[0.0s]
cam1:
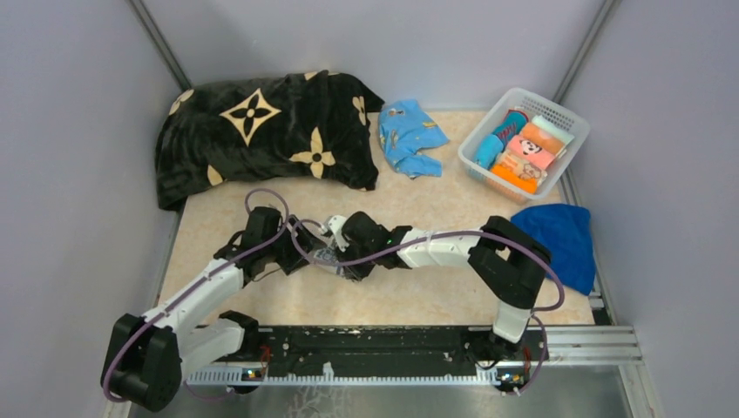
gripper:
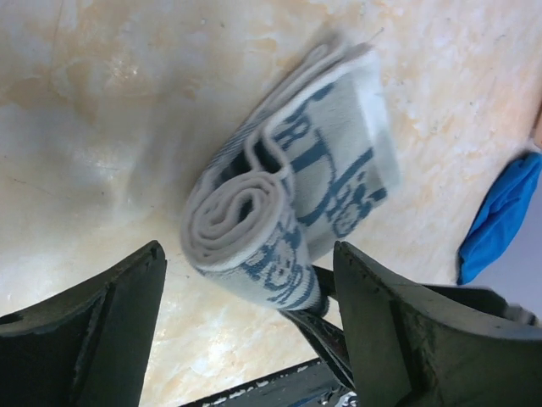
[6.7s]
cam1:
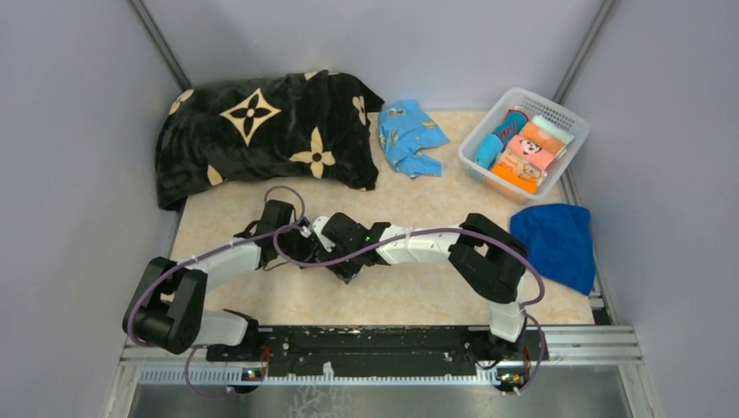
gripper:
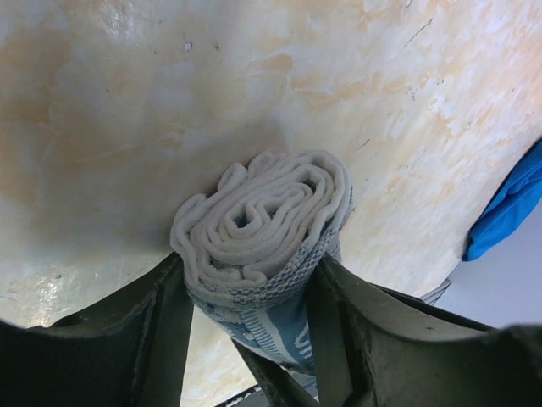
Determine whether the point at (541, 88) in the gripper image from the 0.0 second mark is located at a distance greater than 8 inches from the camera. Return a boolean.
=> true
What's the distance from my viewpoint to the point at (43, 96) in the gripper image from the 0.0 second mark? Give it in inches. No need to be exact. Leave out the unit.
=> 5
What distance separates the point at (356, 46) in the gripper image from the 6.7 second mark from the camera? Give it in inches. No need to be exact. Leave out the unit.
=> 6
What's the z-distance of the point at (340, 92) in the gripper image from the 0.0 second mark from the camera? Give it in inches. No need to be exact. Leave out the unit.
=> 8
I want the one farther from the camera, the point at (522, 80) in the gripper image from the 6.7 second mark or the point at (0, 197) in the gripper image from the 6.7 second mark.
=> point at (522, 80) in the gripper image from the 6.7 second mark
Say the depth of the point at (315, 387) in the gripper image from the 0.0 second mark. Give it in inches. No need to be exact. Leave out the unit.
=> 17
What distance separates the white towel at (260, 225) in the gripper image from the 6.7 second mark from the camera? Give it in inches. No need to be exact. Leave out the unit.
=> 5
